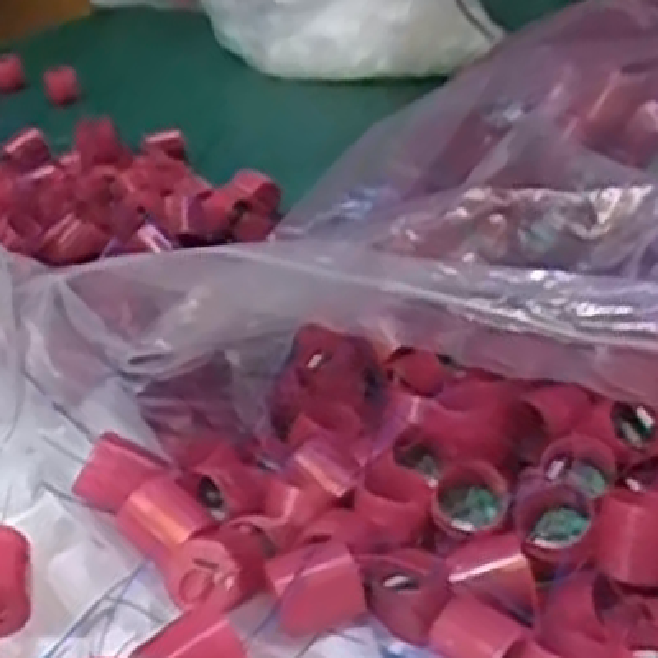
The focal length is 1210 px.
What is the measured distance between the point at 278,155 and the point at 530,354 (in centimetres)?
84.5

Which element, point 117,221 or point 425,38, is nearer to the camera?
point 117,221

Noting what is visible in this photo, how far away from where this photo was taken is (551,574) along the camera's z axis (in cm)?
44.8

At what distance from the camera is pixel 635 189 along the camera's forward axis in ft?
1.33

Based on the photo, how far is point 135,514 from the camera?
0.45 metres

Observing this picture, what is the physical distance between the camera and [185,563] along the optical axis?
16.72 inches

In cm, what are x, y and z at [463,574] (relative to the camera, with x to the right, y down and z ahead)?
(5.0, 9.2, 44.9)

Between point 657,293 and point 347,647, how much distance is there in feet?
0.54

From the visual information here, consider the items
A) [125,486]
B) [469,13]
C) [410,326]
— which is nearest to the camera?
[410,326]

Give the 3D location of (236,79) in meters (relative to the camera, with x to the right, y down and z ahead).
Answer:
(-0.088, -0.235, 1.151)

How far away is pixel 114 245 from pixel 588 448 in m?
0.36

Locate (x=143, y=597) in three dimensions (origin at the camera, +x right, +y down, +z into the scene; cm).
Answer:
(-6.8, 9.9, 44.0)

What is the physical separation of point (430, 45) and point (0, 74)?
1.341ft

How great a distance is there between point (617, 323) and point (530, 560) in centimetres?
14.1

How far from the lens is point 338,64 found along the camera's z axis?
1.10 metres

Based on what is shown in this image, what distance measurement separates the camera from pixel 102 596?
1.411ft

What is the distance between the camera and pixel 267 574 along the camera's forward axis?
16.71 inches

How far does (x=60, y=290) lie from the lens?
1.588 ft

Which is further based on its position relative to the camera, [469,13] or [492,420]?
[469,13]

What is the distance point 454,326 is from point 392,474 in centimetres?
13.8

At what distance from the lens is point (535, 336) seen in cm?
35.0

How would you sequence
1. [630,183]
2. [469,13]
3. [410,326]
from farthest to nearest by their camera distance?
1. [469,13]
2. [630,183]
3. [410,326]

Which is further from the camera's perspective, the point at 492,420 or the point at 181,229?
the point at 181,229
